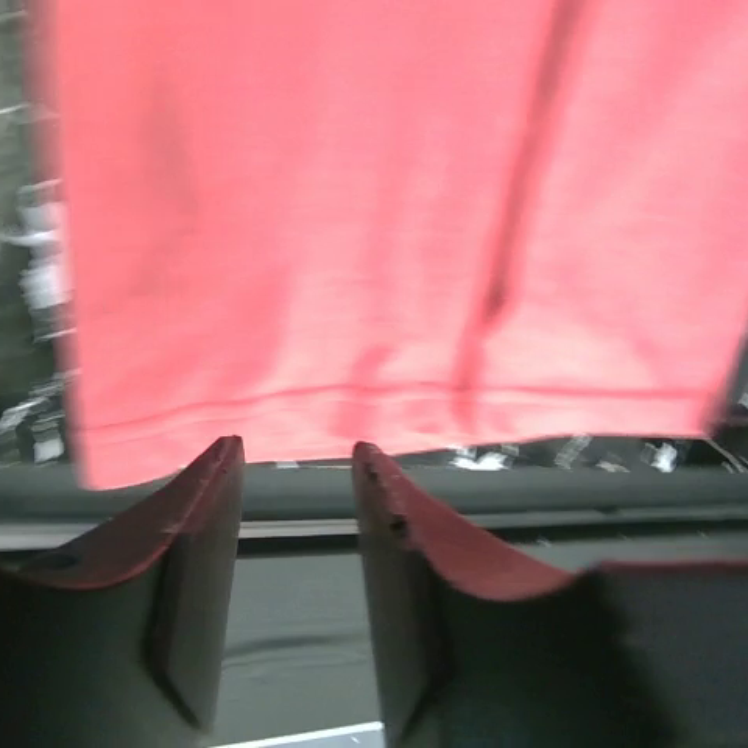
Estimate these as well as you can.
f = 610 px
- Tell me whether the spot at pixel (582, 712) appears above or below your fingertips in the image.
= below
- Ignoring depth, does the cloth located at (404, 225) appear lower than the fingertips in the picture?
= no
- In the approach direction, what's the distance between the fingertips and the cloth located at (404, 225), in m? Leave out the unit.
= 0.07
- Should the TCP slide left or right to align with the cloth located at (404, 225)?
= right
